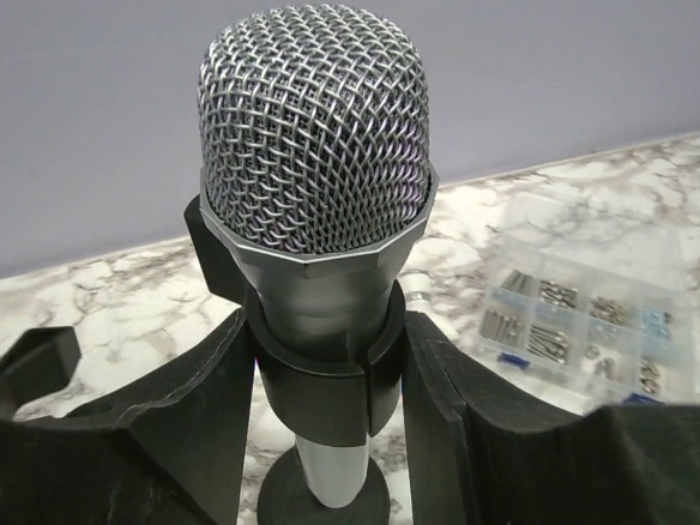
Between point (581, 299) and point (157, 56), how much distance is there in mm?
493

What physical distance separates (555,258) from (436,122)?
0.704 ft

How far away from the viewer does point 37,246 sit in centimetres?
53.8

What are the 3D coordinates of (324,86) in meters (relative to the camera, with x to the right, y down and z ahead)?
(-0.004, -0.028, 0.074)

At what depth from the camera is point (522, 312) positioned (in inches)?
19.69

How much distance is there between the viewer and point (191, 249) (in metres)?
0.57

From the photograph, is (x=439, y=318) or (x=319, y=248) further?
(x=439, y=318)

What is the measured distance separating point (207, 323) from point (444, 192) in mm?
343

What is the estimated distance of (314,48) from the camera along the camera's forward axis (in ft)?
0.26

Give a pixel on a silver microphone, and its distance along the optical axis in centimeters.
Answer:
(314, 128), 7.5 centimeters

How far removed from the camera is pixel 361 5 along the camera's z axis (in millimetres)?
431

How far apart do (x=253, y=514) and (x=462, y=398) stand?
37.9 cm

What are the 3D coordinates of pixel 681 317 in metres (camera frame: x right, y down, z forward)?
(0.365, 0.060, 0.506)

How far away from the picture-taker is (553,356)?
46.8cm

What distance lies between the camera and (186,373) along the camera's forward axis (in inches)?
3.63

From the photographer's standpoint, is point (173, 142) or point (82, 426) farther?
point (173, 142)

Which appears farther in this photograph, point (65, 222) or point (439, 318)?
point (65, 222)

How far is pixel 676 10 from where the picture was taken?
0.53 m
